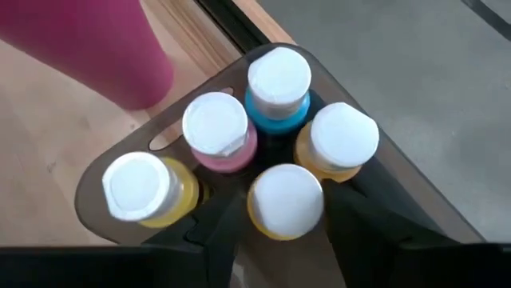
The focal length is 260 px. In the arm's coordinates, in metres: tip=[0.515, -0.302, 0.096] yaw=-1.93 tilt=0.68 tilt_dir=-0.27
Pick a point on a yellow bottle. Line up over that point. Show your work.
Yellow bottle: at (285, 202)
Where the gripper would land: (286, 189)
Offset right in the picture ≈ -0.002 m
Offset up in the picture ≈ -0.007 m
Picture right, in the arm's axes = (cos(yaw), sin(yaw)) = (cos(-1.93), sin(-1.93)) = (-0.352, -0.936)
Picture up, in the arm's axes = (-sin(yaw), cos(yaw)) = (0.936, -0.352)
Move = offset right × picture right + offset up × picture up = -0.002 × (-0.352, -0.936) + (-0.007) × (0.936, -0.352) = (-0.006, 0.004) m
Target = tip + move = (0.515, -0.302) + (-0.006, 0.004) = (0.509, -0.298) m
Length of the move = √((-0.006)² + 0.004²) = 0.007 m
Lined up already (within 0.02 m)? 0.007 < 0.02, so yes
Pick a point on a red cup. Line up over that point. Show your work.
Red cup: at (88, 48)
Where the gripper would land: (286, 189)
Offset right in the picture ≈ -0.104 m
Offset up in the picture ≈ 0.074 m
Picture right, in the arm's axes = (cos(yaw), sin(yaw)) = (cos(-1.93), sin(-1.93)) = (-0.352, -0.936)
Picture up, in the arm's axes = (-sin(yaw), cos(yaw)) = (0.936, -0.352)
Move = offset right × picture right + offset up × picture up = -0.104 × (-0.352, -0.936) + 0.074 × (0.936, -0.352) = (0.106, 0.071) m
Target = tip + move = (0.515, -0.302) + (0.106, 0.071) = (0.621, -0.231) m
Length of the move = √(0.106² + 0.071²) = 0.128 m
Lined up already (within 0.02 m)? 0.128 ≥ 0.02, so no
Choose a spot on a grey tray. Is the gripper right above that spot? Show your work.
Grey tray: at (400, 199)
Where the gripper would land: (286, 189)
Offset right in the picture ≈ 0.080 m
Offset up in the picture ≈ 0.003 m
Picture right, in the arm's axes = (cos(yaw), sin(yaw)) = (cos(-1.93), sin(-1.93)) = (-0.352, -0.936)
Picture up, in the arm's axes = (-sin(yaw), cos(yaw)) = (0.936, -0.352)
Move = offset right × picture right + offset up × picture up = 0.080 × (-0.352, -0.936) + 0.003 × (0.936, -0.352) = (-0.025, -0.076) m
Target = tip + move = (0.515, -0.302) + (-0.025, -0.076) = (0.490, -0.378) m
Length of the move = √((-0.025)² + (-0.076)²) = 0.080 m
Lined up (within 0.02 m)? 0.080 ≥ 0.02, so no
